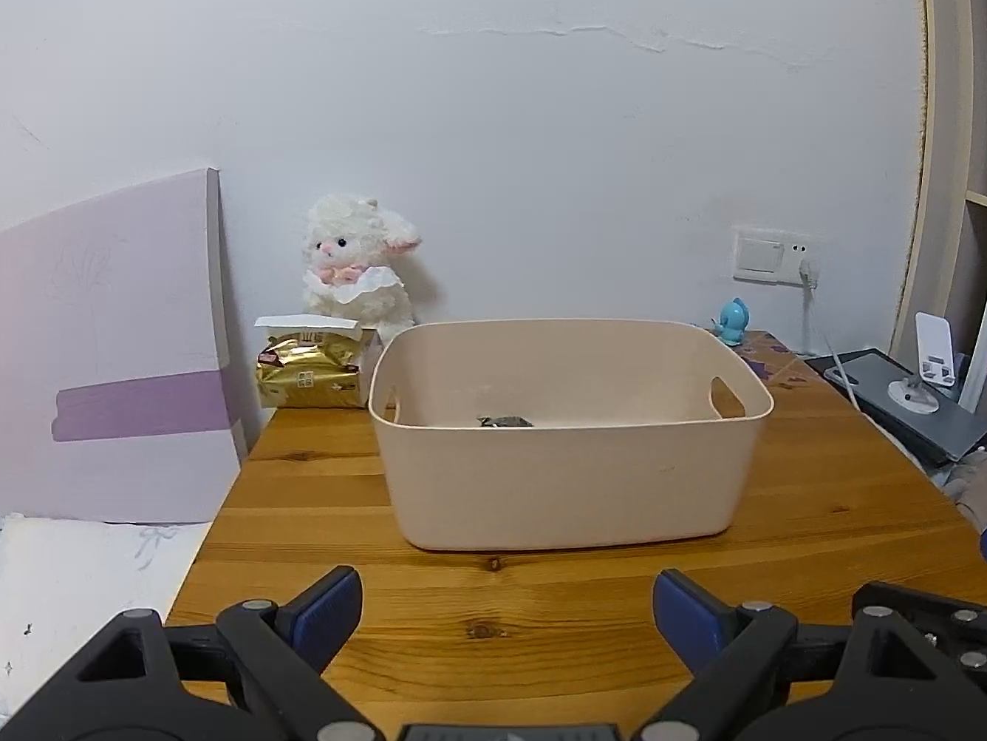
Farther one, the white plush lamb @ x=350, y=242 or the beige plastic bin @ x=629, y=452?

The white plush lamb.

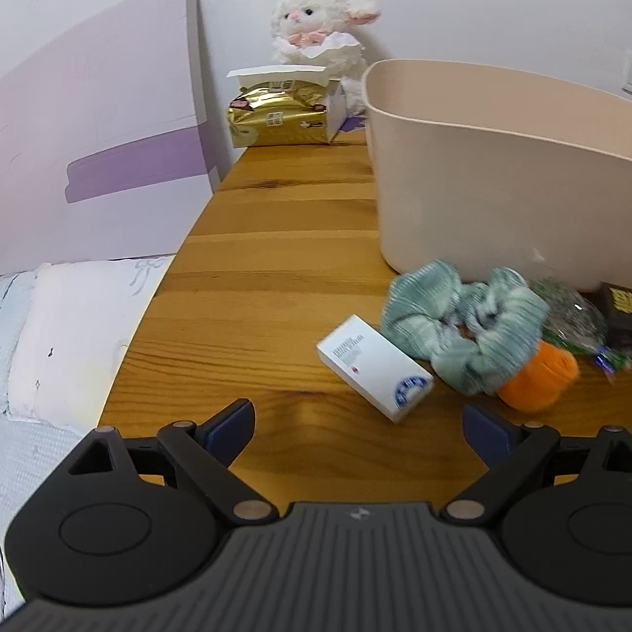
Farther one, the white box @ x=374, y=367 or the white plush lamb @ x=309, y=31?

The white plush lamb.

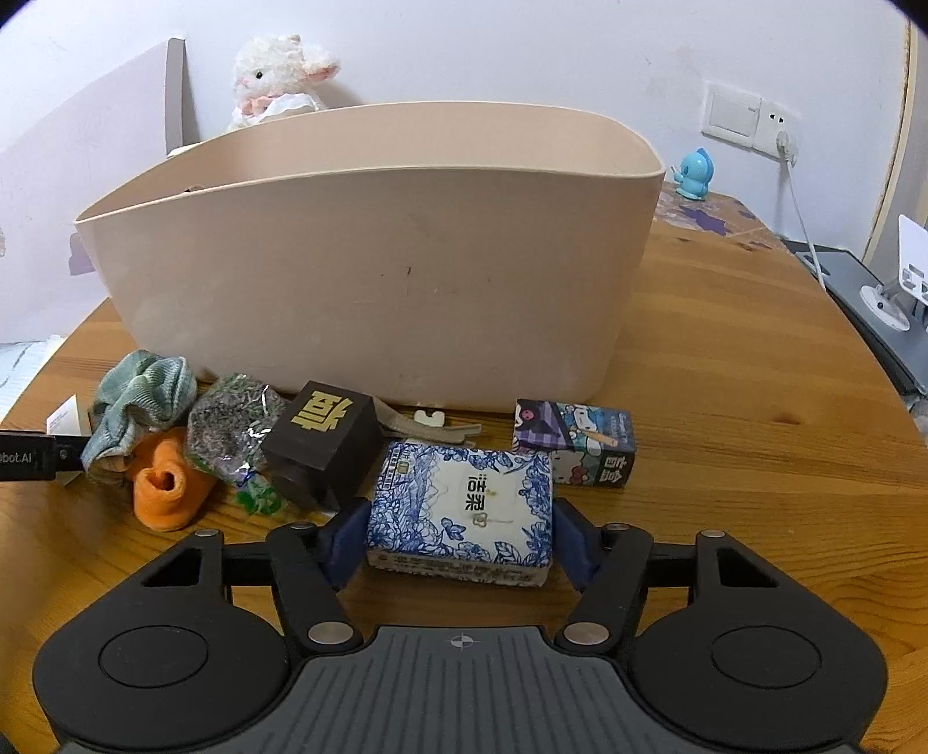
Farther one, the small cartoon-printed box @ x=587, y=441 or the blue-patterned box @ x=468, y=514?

The small cartoon-printed box.

